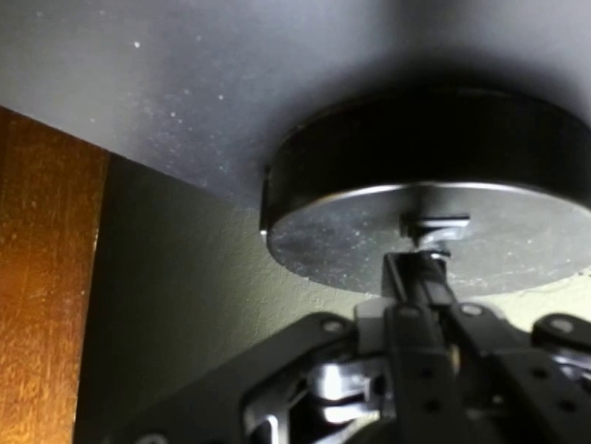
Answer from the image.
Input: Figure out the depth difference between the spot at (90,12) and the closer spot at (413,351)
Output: 34 mm
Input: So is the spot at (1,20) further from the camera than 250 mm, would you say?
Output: No
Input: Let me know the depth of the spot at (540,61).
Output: 143 mm
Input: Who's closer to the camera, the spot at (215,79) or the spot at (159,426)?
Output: The spot at (159,426)
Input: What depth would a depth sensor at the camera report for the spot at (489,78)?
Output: 150 mm
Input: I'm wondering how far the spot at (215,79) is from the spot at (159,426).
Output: 103 mm
